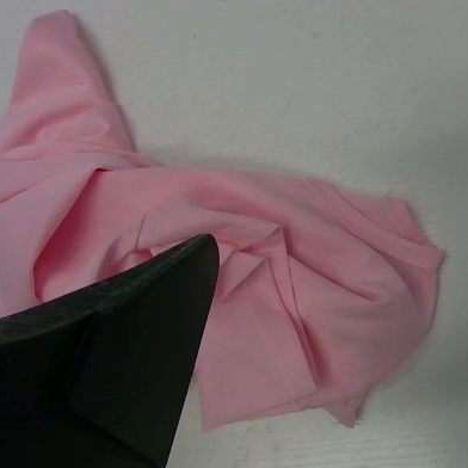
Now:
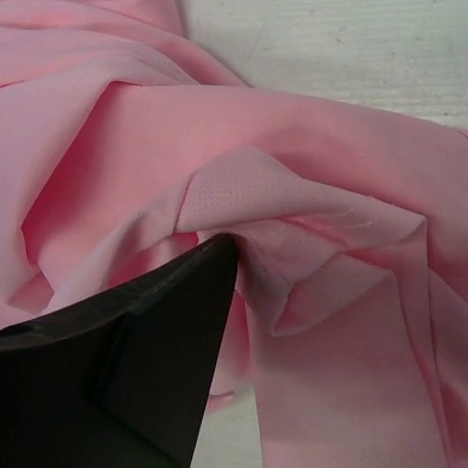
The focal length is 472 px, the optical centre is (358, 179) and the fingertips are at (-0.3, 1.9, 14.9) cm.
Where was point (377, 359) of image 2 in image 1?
[261, 310]
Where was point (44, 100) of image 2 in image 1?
[52, 188]
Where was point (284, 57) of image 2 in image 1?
[199, 157]
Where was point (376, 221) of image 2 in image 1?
[252, 228]
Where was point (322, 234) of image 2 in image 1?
[224, 241]
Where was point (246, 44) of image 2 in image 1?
[175, 152]
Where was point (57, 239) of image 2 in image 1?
[56, 276]
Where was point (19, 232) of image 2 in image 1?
[31, 272]
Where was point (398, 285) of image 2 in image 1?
[270, 266]
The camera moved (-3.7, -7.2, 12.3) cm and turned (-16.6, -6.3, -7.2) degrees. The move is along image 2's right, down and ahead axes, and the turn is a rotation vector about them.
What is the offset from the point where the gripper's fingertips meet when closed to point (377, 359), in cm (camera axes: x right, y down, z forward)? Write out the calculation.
Same point in image 1: (261, 310)
Lens distortion: small
Corrected for the turn = (261, 310) rotated by (16.6, 6.3, 7.2) degrees = (310, 160)
Parallax in y = 160 - 359 = -199 px
Pixels from centre = 160 - 179 = -19 px
Depth = (focal length * move down - pixels from centre * move ahead) / parallax = (472 * (-7.2) - (-19) * 12.3) / (-199) = (-3398.4 - (-233.7)) / (-199) = -3164.7 / (-199) = 15.9 cm
Right of the camera = (x - centre x) * depth / focal length = (377 - 358) * 15.9 / 472 = 0.6 cm
Down from the camera = (y - centre y) * depth / focal length = (359 - 179) * 15.9 / 472 = 6.1 cm
From the fingertips = (right, down, depth) - fingertips = (0.6, 6.1, 15.9) - (-0.3, 1.9, 14.9) = (0.9, 4.2, 1.0) cm
Would closing now pinch that exact spot? no
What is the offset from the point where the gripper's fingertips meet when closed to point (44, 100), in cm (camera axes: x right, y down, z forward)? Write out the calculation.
Same point in image 1: (52, 188)
Lens distortion: small
Corrected for the turn = (52, 188) rotated by (16.6, 6.3, 7.2) degrees = (119, 17)
Parallax in y = 17 - 100 = -83 px
Pixels from centre = 17 - 179 = -162 px
Depth = (focal length * move down - pixels from centre * move ahead) / parallax = (472 * (-7.2) - (-162) * 12.3) / (-83) = (-3398.4 - (-1992.6)) / (-83) = -1405.8 / (-83) = 16.9 cm
Right of the camera ~ -11.4 cm
Down from the camera ~ -2.9 cm
From the fingertips = (right, down, depth) - fingertips = (-11.4, -2.9, 16.9) - (-0.3, 1.9, 14.9) = (-11.1, -4.8, 2.0) cm
Would closing now pinch that exact spot? no
